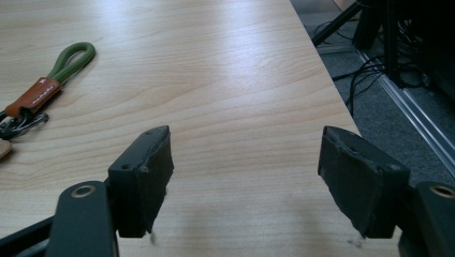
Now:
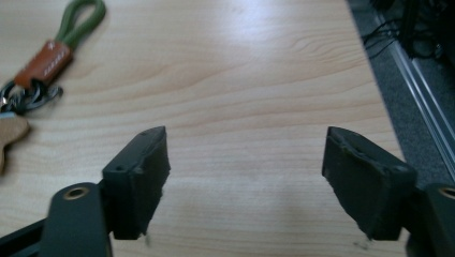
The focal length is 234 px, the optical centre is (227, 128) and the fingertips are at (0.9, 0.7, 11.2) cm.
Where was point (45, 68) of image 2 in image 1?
[35, 98]
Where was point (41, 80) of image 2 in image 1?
[29, 108]
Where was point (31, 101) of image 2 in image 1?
[18, 126]
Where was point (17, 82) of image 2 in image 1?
[8, 112]
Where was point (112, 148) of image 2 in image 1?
[87, 161]
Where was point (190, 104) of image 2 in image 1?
[162, 118]
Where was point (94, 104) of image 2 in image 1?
[75, 126]
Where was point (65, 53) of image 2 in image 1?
[55, 85]
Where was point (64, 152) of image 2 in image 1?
[41, 169]
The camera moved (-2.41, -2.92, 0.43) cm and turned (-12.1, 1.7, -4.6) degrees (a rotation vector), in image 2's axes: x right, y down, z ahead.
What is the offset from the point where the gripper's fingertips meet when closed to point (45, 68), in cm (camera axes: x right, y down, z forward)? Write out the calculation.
Match in image 1: (35, 98)
Lens distortion: small
Without the rotation = (35, 98) rotated by (12.1, -1.7, 4.6) degrees = (16, 27)
Shift in y = 27 − 68 = -41 px
Pixels from centre = 27 − 128 = -101 px
Depth = (focal length × move down − pixels from centre × move ahead) / shift = (234 × (-2.92) − (-101) × 0.43) / (-41) = (-683.28 − (-43.43)) / (-41) = -639.85 / (-41) = 15.6 cm
Right of the camera = (x − centre x) × depth / focal length = (45 − 227) × 15.6 / 234 = -12.1 cm
Down from the camera = (y − centre y) × depth / focal length = (68 − 128) × 15.6 / 234 = -4.0 cm
From the fingertips = (right, down, depth) − fingertips = (-12.1, -4.0, 15.6) − (0.9, 0.7, 11.2) = (-13.0, -4.7, 4.4) cm
Would the fingertips close on that exact spot? no
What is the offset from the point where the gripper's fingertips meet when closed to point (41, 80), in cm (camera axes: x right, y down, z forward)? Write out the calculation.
Match in image 1: (29, 108)
Lens distortion: small
Without the rotation = (29, 108) rotated by (12.1, -1.7, 4.6) degrees = (11, 38)
Shift in y = 38 − 80 = -42 px
Pixels from centre = 38 − 128 = -90 px
Depth = (focal length × move down − pixels from centre × move ahead) / shift = (234 × (-2.92) − (-90) × 0.43) / (-42) = (-683.28 − (-38.7)) / (-42) = -644.58 / (-42) = 15.3 cm
Right of the camera = (x − centre x) × depth / focal length = (41 − 227) × 15.3 / 234 = -12.2 cm
Down from the camera = (y − centre y) × depth / focal length = (80 − 128) × 15.3 / 234 = -3.1 cm
From the fingertips = (right, down, depth) − fingertips = (-12.2, -3.1, 15.3) − (0.9, 0.7, 11.2) = (-13.1, -3.8, 4.1) cm
Would the fingertips close on that exact spot? no
